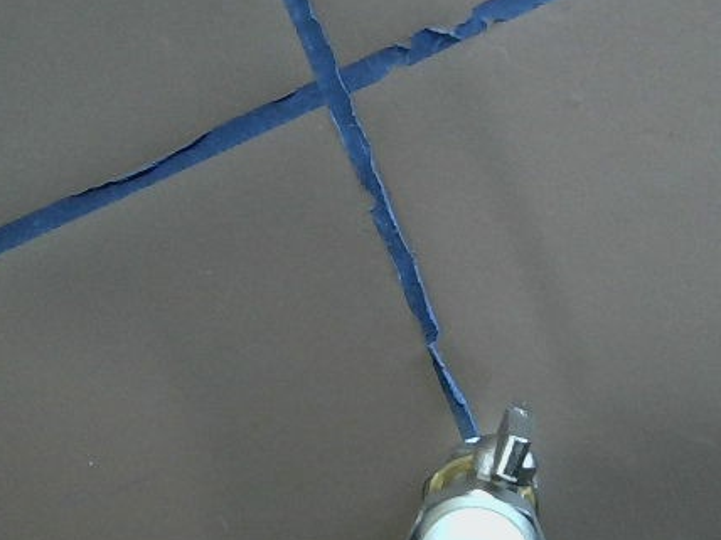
Could you estimate how far the spot at pixel column 337, row 522 is from the camera?
1) 47.4 centimetres
2) 31.2 centimetres
3) 72.1 centimetres
2) 31.2 centimetres
Could you estimate how far the PPR valve near column 479, row 534 is from the camera?
1) 13.5 centimetres
2) 31.4 centimetres
3) 8.8 centimetres
4) 20.6 centimetres
4) 20.6 centimetres
Could you estimate how far the spot at pixel column 541, row 39 is from the camera?
1) 107.5 centimetres
2) 28.4 centimetres
3) 55.2 centimetres
2) 28.4 centimetres
